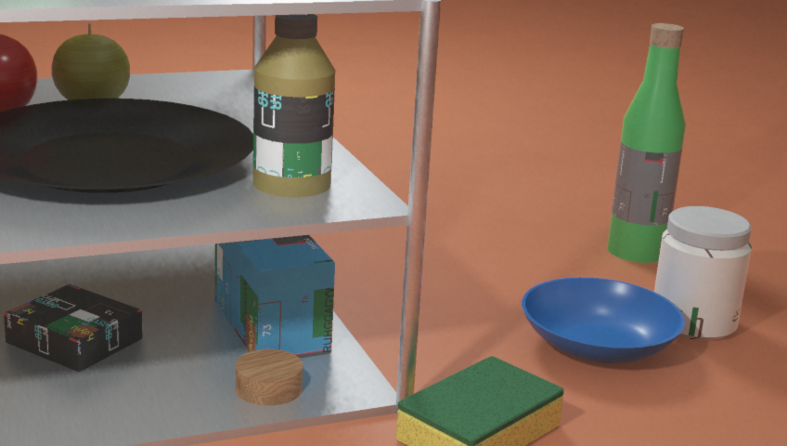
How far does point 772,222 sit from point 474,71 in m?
0.671

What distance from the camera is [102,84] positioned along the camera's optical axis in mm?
1025

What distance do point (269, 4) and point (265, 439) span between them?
1.019 ft

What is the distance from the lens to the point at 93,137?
0.964 m

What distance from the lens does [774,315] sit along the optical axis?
111.1 centimetres

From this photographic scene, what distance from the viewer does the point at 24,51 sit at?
0.994 m

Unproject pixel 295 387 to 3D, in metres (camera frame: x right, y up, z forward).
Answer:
(-0.073, -0.123, 0.904)

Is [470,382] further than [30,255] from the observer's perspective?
Yes

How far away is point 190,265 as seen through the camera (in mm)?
1125

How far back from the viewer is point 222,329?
1.007 meters

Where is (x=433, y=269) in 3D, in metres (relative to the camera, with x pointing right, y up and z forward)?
(0.039, -0.045, 1.165)

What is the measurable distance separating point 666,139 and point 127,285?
0.523m

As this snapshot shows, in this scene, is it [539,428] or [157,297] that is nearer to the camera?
[539,428]

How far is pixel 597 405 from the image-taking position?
93.9cm

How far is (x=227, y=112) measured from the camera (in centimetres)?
106.0

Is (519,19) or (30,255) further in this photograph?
(519,19)

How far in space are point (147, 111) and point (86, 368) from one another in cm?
21.8

